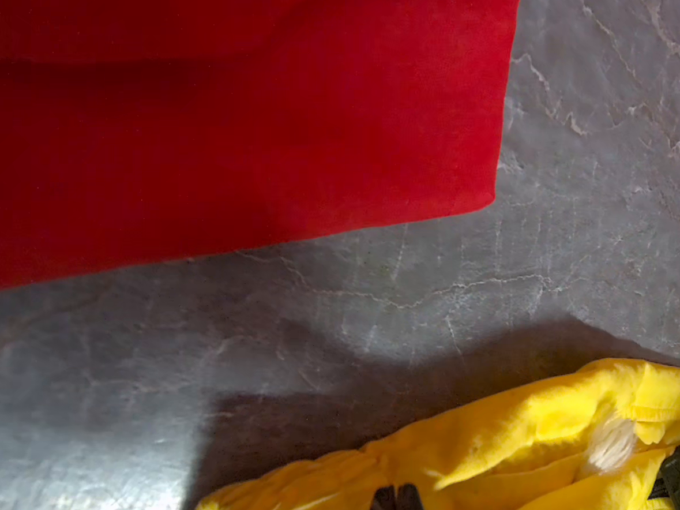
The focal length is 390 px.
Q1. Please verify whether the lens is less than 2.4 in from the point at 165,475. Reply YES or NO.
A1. NO.

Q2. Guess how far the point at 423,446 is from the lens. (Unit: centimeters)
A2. 13.1

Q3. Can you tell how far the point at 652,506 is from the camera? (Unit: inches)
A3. 8.2

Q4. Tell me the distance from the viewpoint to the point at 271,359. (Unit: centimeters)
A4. 12.3

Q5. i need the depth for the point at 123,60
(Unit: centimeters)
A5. 8.5

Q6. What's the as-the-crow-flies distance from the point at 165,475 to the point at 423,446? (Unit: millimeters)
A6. 80

